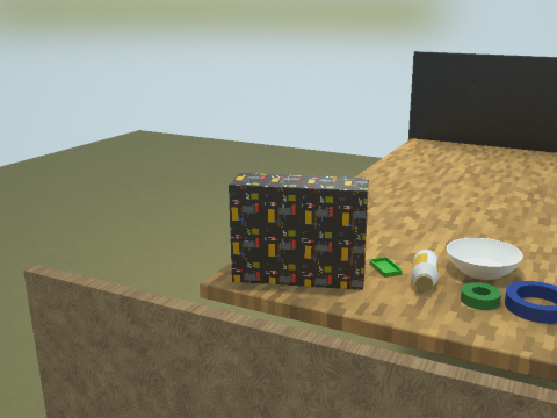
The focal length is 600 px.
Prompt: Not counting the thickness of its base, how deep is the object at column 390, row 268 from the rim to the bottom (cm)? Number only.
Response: 0.8

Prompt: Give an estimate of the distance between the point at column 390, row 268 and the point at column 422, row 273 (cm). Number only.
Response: 11.4

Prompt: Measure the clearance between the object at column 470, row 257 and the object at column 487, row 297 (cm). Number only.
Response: 3.0

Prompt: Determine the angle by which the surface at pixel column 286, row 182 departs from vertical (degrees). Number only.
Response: 88

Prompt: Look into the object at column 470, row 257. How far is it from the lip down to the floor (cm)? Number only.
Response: 3.4

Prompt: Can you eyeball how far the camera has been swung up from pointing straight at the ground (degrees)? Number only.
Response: 71

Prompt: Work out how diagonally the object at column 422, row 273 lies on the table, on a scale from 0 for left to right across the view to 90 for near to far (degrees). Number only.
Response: 75

